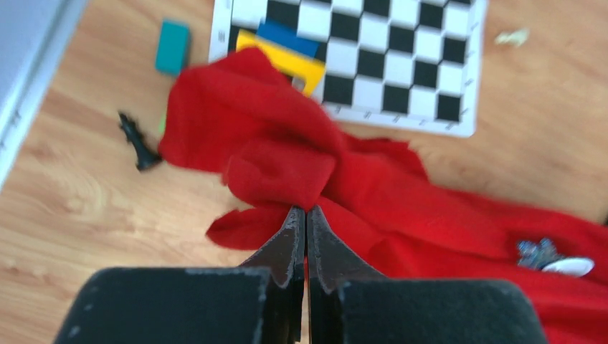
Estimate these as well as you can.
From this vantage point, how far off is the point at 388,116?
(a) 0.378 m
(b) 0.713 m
a
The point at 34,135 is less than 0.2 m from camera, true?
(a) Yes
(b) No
b
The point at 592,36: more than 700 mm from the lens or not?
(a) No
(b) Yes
a
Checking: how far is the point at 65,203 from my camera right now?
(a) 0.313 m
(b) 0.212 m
a
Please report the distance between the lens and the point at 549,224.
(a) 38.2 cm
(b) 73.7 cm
a
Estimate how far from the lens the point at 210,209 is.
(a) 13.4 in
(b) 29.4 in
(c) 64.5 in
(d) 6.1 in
a
